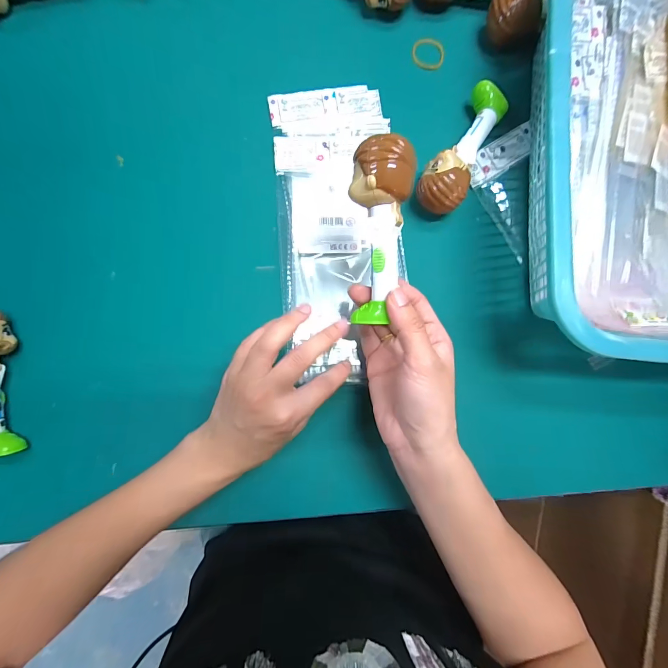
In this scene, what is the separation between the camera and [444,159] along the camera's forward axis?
11.24 inches

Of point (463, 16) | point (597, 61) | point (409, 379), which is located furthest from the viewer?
point (463, 16)

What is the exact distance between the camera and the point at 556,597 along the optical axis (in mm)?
256

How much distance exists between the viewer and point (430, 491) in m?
0.235

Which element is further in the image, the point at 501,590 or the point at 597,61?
the point at 597,61

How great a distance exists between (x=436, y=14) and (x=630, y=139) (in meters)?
0.223

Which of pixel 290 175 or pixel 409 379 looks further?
pixel 290 175

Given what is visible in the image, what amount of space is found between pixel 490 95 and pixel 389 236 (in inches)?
8.01

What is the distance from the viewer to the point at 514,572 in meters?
0.243

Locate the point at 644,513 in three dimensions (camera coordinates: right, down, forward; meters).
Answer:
(0.336, 0.194, 0.359)

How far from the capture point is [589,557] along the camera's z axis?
41.4cm

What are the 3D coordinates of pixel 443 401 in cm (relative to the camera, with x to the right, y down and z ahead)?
(7.2, 4.4, 21.7)

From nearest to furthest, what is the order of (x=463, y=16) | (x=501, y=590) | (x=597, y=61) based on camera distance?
(x=501, y=590) → (x=597, y=61) → (x=463, y=16)

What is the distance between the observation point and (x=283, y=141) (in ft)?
1.044

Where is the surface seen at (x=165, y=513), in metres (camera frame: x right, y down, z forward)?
(-0.127, 0.135, 0.250)

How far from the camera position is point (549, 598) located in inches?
9.85

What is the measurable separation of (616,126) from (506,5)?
0.151 m

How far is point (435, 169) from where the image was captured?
0.285 m

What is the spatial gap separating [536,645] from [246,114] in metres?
0.532

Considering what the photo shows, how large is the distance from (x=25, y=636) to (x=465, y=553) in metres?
0.304

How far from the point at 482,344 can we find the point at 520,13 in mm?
303

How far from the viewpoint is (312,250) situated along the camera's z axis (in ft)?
1.018

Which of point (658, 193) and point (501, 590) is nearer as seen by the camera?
point (501, 590)
